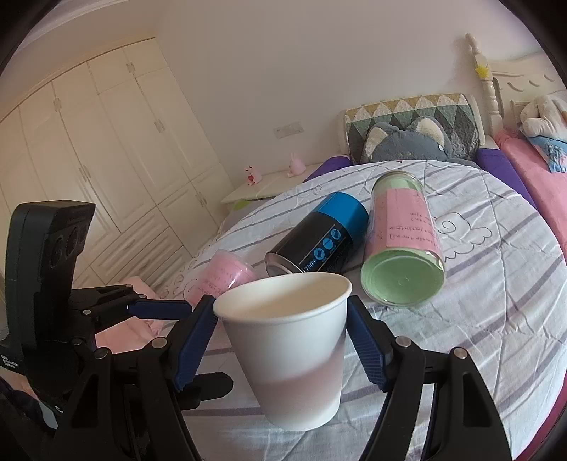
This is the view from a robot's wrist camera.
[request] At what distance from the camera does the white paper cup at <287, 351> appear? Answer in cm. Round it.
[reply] roughly 8 centimeters
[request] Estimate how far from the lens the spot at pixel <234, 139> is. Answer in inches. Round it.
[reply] roughly 68 inches
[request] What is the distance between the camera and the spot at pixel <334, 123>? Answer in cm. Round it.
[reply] roughly 115 centimeters
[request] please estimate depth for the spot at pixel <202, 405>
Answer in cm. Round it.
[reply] roughly 14 centimeters
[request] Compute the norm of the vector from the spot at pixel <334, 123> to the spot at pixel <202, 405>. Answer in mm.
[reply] roughly 1382 millimeters
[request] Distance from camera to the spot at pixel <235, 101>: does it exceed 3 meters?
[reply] no
